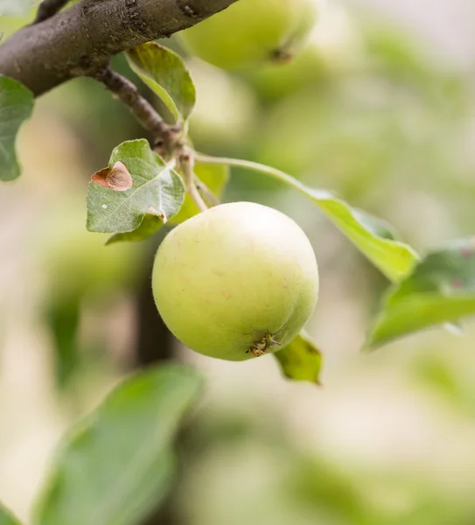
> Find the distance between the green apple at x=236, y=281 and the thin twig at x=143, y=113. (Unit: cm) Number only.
8.7
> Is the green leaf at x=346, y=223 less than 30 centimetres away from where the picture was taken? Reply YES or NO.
NO
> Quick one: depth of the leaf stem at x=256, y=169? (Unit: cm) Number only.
44.4
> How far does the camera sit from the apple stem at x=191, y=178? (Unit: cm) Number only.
41.4
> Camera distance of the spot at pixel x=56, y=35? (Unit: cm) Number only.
39.2
